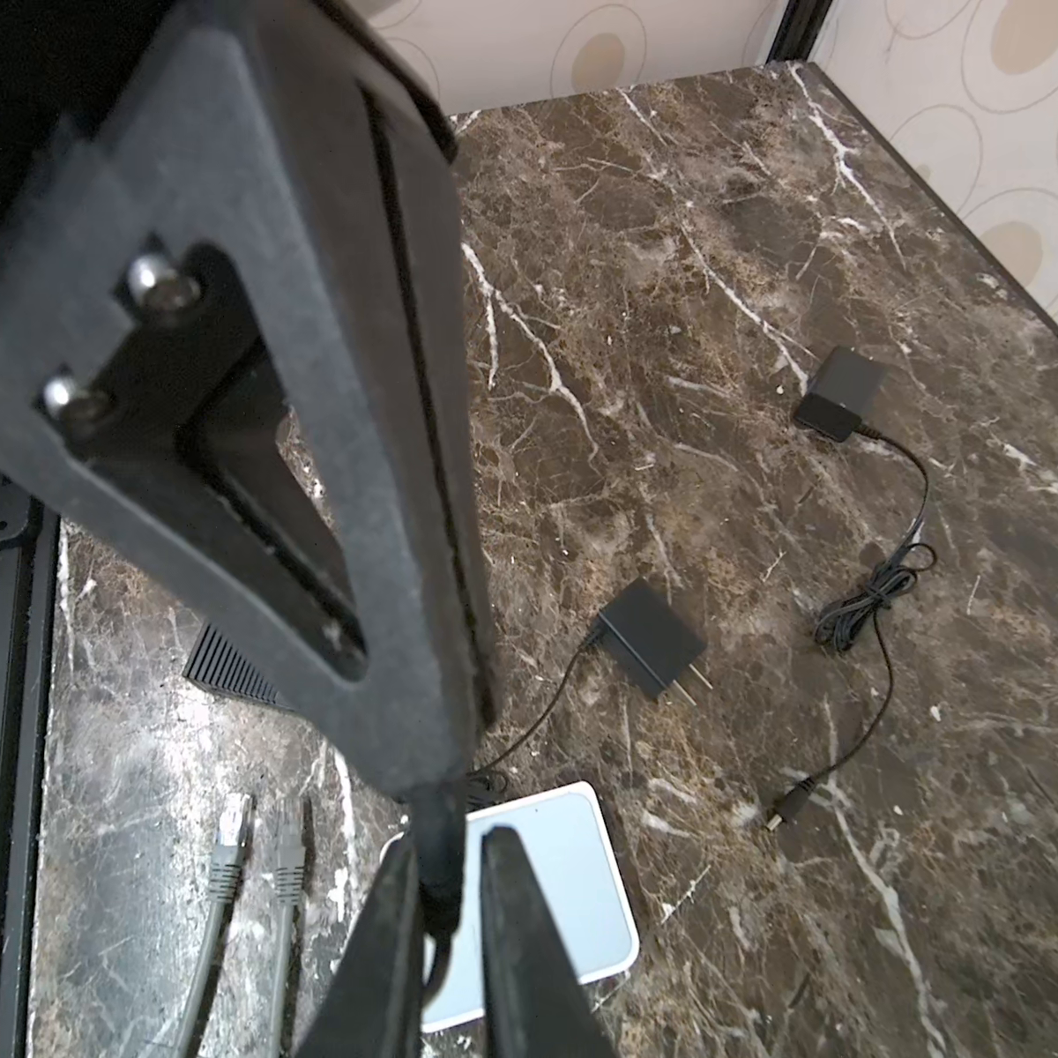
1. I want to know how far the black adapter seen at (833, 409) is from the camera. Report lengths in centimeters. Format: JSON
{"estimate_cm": 37.8}
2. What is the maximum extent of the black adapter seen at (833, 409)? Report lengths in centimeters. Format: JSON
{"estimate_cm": 5.4}
